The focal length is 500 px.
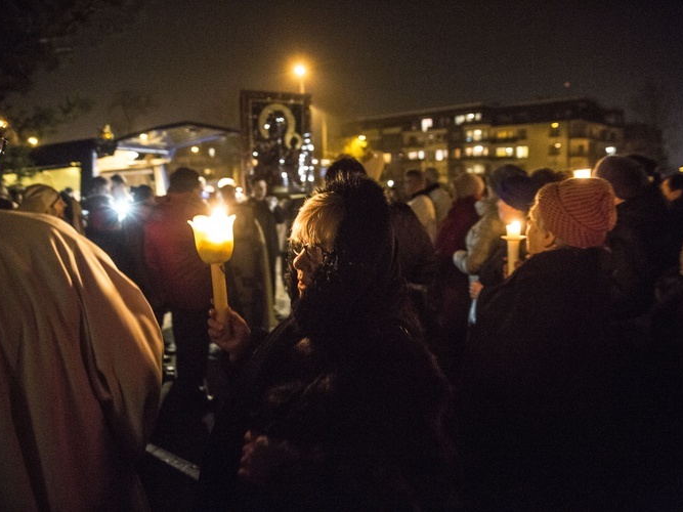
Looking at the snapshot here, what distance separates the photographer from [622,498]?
2717 mm

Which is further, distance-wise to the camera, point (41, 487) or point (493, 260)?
point (493, 260)

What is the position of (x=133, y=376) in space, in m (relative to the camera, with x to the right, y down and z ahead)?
(-0.66, 0.38, 1.60)

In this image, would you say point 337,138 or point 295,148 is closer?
point 295,148

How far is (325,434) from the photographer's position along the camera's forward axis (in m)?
1.65

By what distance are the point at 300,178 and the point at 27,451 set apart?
6.90 m

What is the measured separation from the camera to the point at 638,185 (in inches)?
186

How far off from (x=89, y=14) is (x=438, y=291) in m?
9.52

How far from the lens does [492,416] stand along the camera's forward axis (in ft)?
8.72

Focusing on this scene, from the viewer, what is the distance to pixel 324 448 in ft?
5.40

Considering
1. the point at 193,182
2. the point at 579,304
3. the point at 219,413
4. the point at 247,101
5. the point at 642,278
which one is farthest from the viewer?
the point at 247,101

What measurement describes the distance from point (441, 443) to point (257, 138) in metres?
6.22

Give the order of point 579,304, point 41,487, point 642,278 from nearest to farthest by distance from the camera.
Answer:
point 41,487 < point 579,304 < point 642,278

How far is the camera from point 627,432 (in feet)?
9.39

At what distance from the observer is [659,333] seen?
301 centimetres

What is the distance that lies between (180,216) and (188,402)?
211cm

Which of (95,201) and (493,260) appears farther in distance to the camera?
(95,201)

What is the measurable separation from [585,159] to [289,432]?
284ft

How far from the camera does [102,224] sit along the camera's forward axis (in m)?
7.04

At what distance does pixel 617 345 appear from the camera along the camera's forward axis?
2.66m

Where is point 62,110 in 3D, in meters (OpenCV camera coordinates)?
(-6.23, -3.26, 11.25)

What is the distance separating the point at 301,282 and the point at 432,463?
830 mm

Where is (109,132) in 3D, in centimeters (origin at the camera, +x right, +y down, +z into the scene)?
(-737, -391, 1595)
